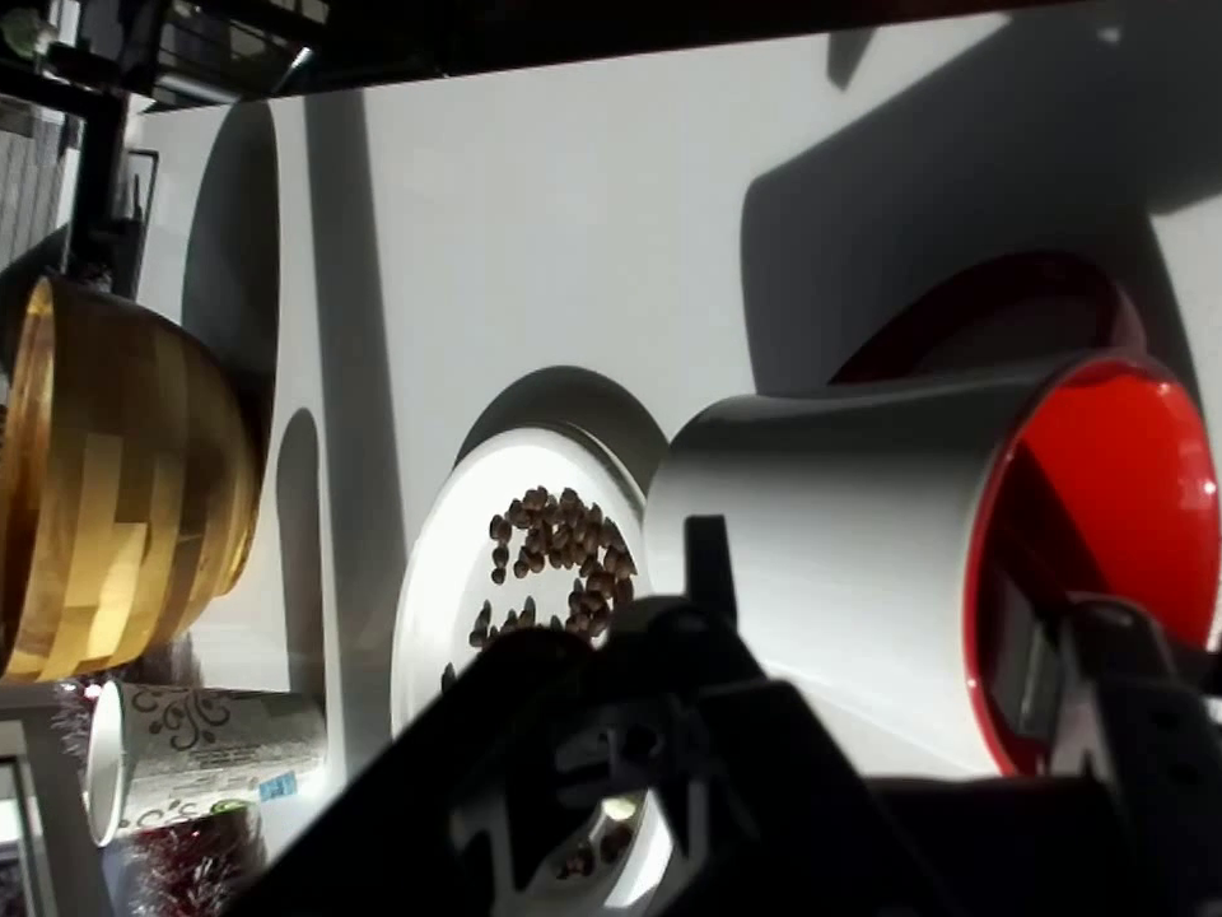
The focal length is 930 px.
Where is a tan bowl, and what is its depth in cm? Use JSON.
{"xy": [129, 511], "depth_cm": 62.3}
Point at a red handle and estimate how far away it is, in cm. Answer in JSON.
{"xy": [999, 319], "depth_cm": 24.5}
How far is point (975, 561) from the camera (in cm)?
14.5
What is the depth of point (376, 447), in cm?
58.1
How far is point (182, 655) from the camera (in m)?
0.885
